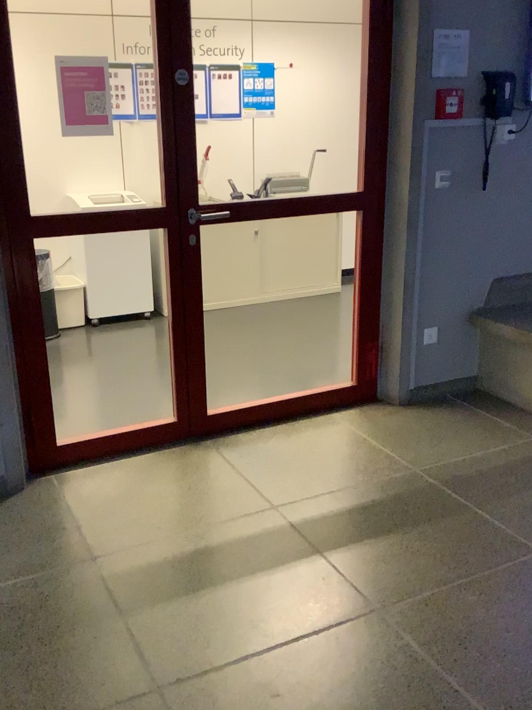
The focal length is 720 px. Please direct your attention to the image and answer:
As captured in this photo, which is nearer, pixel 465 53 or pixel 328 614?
pixel 328 614

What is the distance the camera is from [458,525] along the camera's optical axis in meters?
2.72

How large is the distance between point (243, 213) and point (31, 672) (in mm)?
2063

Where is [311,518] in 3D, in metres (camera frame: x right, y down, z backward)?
(0.17, 0.62, -2.77)

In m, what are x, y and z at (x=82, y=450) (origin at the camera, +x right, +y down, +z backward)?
(-0.82, 0.42, -3.21)

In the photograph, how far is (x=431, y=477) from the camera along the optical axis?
3082 millimetres

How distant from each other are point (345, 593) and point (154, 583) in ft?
2.05

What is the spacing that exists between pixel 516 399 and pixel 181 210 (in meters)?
1.95

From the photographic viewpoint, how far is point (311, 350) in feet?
15.6

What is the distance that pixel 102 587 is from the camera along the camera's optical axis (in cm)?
237

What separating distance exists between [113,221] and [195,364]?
0.76 metres

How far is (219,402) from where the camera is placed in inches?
149

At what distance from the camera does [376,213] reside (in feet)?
11.7

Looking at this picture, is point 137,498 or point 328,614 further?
point 137,498

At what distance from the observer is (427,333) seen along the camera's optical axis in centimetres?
383

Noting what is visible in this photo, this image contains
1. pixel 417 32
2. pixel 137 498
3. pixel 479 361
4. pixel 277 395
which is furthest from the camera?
pixel 479 361

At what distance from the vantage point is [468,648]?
2.10 m

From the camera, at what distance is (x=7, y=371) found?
2.85 metres

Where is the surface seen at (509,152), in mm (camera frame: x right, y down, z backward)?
(1246, -1035, -3730)

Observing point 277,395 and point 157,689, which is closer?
point 157,689

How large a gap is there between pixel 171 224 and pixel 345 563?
62.0 inches

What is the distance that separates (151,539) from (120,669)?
65 cm

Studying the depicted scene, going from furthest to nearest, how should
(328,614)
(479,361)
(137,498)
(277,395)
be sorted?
(479,361)
(277,395)
(137,498)
(328,614)
